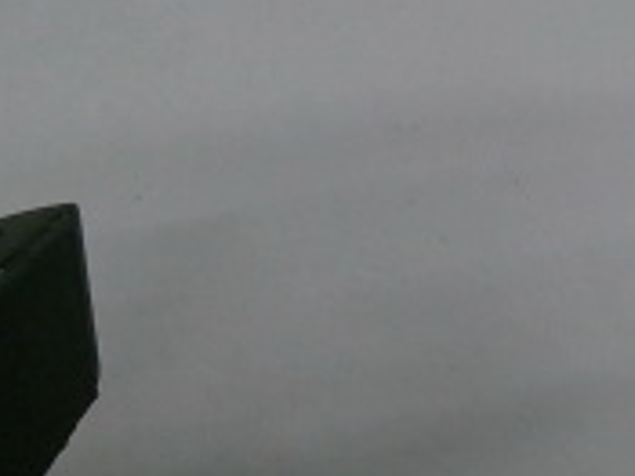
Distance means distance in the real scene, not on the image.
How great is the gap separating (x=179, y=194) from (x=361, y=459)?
0.056 m

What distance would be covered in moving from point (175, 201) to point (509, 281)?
0.061 m

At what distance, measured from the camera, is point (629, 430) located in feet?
0.421

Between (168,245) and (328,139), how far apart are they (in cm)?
3.5

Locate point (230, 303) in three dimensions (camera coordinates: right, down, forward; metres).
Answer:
(-0.014, 0.011, 0.135)

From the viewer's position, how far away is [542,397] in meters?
0.130

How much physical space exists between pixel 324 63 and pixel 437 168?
31 mm

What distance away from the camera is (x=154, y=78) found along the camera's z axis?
15.3 cm

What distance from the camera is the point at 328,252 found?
13.9 cm

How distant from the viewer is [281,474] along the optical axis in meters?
0.123

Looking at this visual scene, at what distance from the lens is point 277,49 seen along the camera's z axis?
157 millimetres

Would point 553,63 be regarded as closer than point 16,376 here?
No

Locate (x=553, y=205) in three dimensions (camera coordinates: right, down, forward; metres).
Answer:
(0.045, -0.006, 0.146)

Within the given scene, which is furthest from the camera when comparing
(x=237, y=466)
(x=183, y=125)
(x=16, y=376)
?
(x=183, y=125)

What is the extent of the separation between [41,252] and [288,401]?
5.5cm

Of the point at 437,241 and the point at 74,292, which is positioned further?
the point at 437,241

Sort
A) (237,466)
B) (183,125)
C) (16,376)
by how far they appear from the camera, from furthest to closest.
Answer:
(183,125) > (237,466) > (16,376)

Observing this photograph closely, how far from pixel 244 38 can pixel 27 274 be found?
0.088 m

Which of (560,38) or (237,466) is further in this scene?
(560,38)

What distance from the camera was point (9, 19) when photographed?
0.513ft

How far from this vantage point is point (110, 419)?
126 millimetres

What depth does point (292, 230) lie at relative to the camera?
0.141 metres

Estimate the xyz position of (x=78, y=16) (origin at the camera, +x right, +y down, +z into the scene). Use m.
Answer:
(-0.046, -0.043, 0.158)
